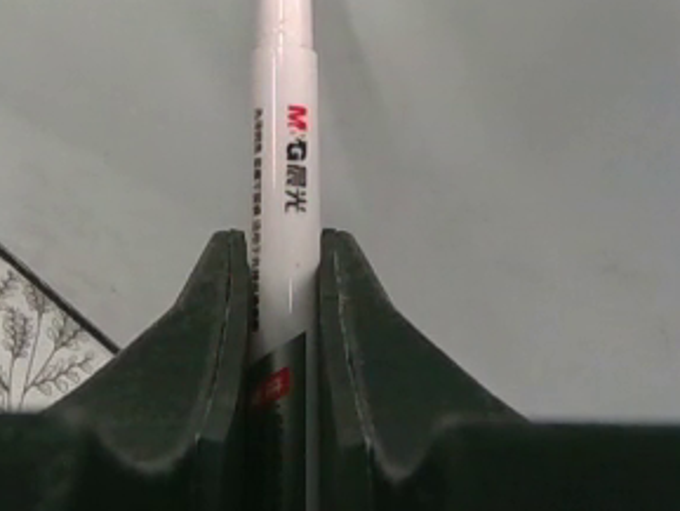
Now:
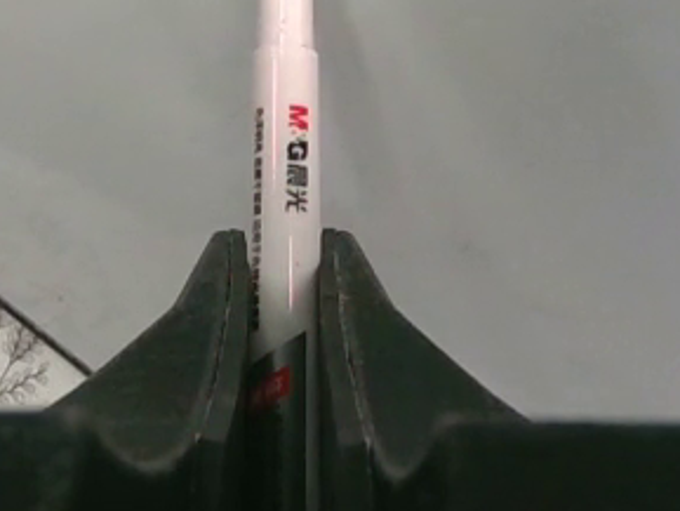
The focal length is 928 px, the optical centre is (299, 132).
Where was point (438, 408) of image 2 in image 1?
on the gripper
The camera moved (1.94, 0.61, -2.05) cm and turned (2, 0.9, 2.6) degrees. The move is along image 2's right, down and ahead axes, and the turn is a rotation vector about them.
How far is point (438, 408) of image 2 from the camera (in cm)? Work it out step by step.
Match in image 1: it moves with the camera, so can't triangulate
Estimated depth ≈ 7.7 cm
